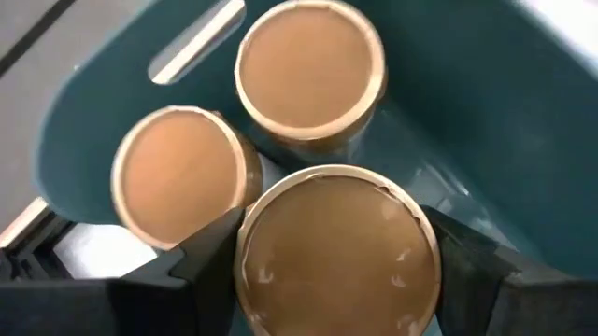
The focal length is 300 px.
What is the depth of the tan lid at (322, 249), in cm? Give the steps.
Physical size ≈ 5.5 cm
Opposite edges: (237, 249), (437, 250)
Apparent size = √((437 - 237)² + (250 - 249)²) = 200 px
Distance = focal length · physical size / apparent size = 300 · 5.5 / 200 = 8.2 cm
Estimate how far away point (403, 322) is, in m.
0.080
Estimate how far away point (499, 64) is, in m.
0.127
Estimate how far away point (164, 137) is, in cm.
12.1
